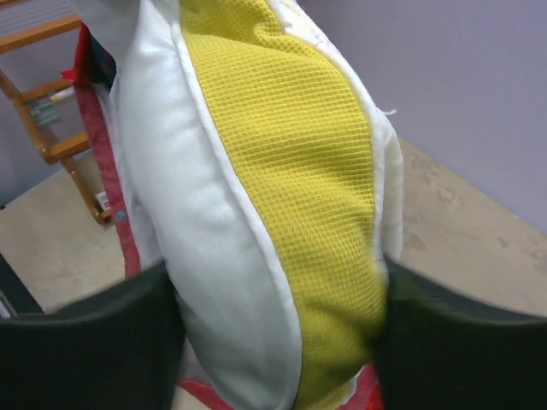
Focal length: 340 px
how much further is the surface at (509, 301) than the surface at (350, 82) from the cam
Measure in cm. Digits only.
45.6
What is the distance between the camera and the surface at (230, 270), in cm? Digits only.
9.7
Need the farther of the surface at (391, 377) and the surface at (456, 103) from the camera.
surface at (456, 103)
camera to the surface at (463, 143) distance pls
Measure in cm. Digits only.
62.3
distance from the surface at (477, 108) to the surface at (463, 143), in cm? Digits only.
7.6
Quick one: depth of the surface at (477, 108), in cm? Digits only.
56.4
